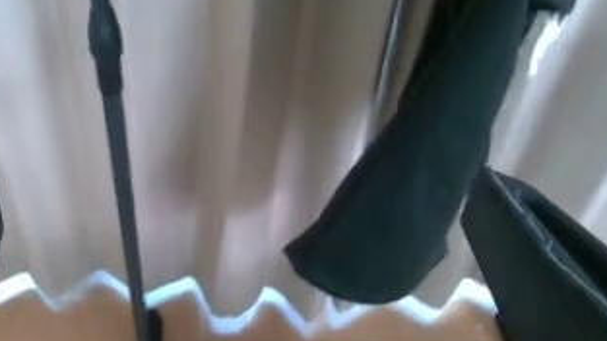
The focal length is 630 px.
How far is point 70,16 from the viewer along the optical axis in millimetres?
874

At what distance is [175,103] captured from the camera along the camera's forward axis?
38.84 inches

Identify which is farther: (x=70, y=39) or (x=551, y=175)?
(x=551, y=175)

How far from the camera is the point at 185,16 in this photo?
0.883m

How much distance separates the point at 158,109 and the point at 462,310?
0.824 m

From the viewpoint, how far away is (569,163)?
1.149m

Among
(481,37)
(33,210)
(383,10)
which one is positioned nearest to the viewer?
(481,37)

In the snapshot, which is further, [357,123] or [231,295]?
[231,295]

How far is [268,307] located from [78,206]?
47.0 cm

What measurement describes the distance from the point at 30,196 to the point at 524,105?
0.831 meters

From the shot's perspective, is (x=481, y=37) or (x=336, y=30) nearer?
(x=481, y=37)

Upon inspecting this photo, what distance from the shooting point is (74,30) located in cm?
88.6

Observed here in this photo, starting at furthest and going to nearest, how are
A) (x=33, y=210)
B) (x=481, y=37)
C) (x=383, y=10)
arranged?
(x=33, y=210), (x=383, y=10), (x=481, y=37)

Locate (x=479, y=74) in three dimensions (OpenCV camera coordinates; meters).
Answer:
(0.128, -0.071, 0.512)

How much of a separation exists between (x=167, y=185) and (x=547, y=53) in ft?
2.056

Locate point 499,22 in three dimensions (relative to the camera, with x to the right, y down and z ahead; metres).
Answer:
(0.137, -0.106, 0.496)

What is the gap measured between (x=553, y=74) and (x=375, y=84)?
0.292 metres

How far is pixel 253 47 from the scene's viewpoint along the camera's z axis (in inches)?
35.57

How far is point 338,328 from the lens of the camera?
136.0 cm

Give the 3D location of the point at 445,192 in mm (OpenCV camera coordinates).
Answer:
(114, 20, 558)

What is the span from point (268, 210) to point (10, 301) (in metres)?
0.633

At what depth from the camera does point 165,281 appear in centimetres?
131.4

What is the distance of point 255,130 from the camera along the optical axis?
101.1cm
